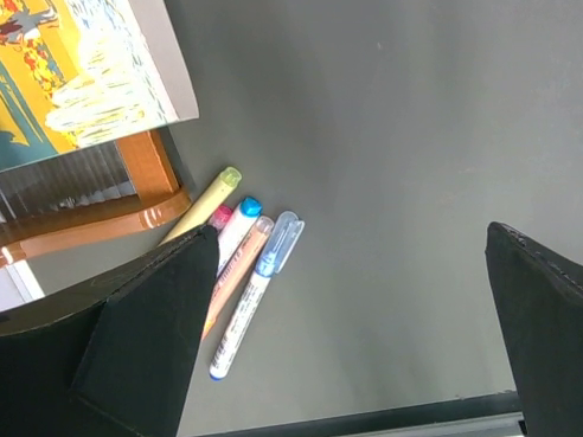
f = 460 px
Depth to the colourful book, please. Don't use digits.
twenty centimetres

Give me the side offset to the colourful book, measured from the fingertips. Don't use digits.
left twelve centimetres

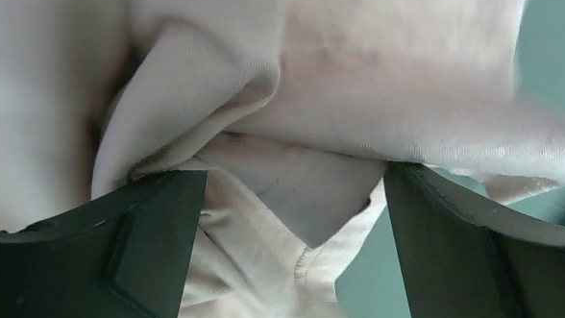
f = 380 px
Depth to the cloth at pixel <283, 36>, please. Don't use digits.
twelve centimetres

